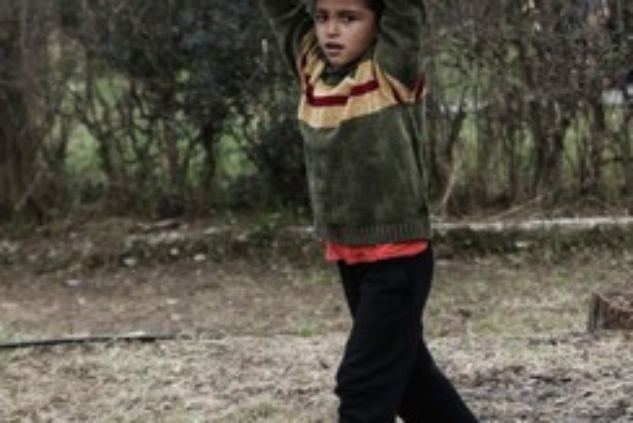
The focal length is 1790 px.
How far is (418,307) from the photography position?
16.2 ft

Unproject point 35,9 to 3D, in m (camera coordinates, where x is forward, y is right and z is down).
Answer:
(10.97, -1.72, -1.24)

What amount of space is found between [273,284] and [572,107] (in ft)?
6.79

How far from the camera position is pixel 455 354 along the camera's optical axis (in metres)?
7.40

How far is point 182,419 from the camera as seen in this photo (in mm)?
6499

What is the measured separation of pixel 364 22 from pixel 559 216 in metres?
5.85

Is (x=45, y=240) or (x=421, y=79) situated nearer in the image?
(x=421, y=79)

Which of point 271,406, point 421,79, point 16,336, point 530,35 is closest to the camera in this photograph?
point 421,79

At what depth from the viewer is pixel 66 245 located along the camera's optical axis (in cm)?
1068

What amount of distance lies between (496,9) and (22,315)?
326cm

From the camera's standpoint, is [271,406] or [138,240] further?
[138,240]

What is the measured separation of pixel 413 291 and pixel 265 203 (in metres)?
6.02

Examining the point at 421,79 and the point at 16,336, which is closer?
the point at 421,79

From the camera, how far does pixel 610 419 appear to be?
620 centimetres

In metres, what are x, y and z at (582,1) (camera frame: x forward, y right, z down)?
(10.43, 1.56, -1.23)

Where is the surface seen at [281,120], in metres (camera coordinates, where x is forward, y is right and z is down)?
(10.65, -0.21, -0.54)

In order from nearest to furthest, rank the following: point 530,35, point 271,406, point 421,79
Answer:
point 421,79 → point 271,406 → point 530,35

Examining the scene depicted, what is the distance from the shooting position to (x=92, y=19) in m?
10.9

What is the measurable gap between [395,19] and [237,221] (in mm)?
6108

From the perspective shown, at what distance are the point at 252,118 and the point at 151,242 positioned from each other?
97cm

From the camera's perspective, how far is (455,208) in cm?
1066

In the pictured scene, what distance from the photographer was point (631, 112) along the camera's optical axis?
34.6ft

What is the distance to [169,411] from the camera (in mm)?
6685
